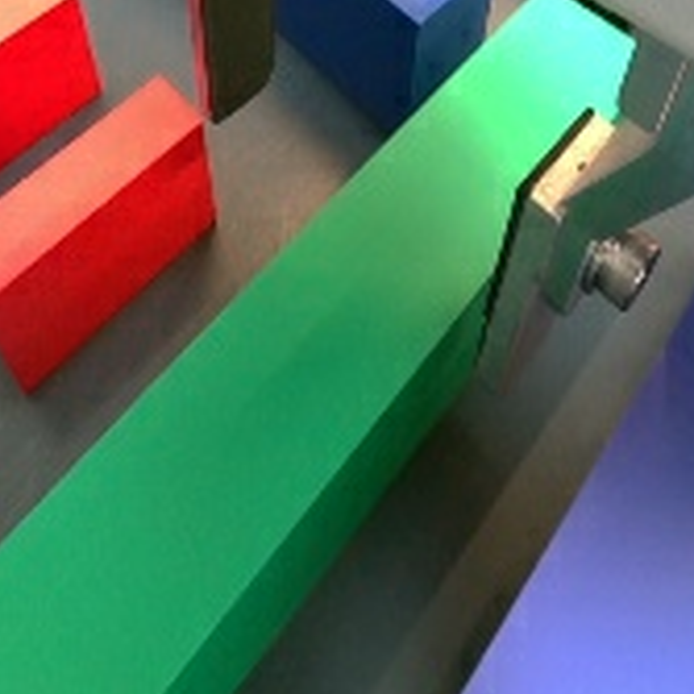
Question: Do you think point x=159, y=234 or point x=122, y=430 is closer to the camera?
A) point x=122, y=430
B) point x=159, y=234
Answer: A

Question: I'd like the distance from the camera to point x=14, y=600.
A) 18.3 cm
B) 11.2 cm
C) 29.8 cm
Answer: B

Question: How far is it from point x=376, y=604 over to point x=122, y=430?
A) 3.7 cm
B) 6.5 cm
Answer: B

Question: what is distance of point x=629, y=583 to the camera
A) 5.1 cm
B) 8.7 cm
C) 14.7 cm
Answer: B

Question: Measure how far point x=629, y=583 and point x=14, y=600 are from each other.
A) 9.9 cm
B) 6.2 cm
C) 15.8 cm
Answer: A

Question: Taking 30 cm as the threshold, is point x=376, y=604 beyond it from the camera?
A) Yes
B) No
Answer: B

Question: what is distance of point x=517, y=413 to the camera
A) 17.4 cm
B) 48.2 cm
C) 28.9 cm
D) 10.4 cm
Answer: A

